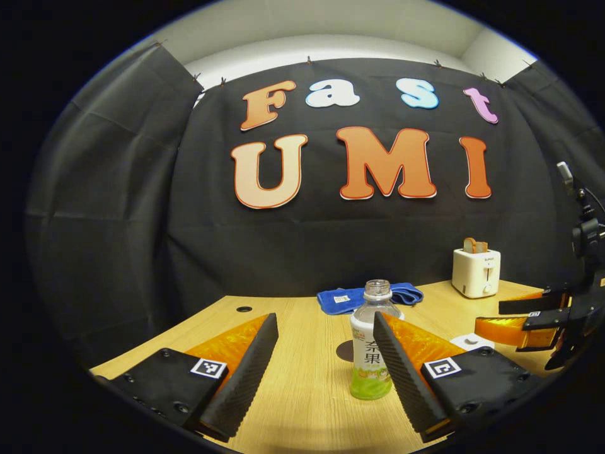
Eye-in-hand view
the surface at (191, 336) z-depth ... 0.401 meters.
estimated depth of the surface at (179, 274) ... 0.800 meters.
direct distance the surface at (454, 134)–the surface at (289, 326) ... 1.075 meters.
